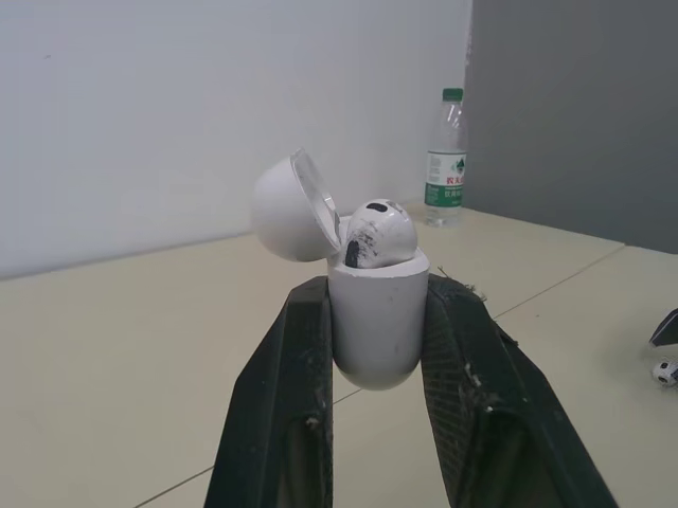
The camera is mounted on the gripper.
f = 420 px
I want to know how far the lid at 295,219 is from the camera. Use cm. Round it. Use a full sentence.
Seen from the camera, the lid at 295,219 lies at a depth of 7cm.
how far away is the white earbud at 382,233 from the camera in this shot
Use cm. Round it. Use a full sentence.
The range from the camera to the white earbud at 382,233 is 8cm.
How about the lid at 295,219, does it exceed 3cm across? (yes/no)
No
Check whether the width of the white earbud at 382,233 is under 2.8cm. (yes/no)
Yes
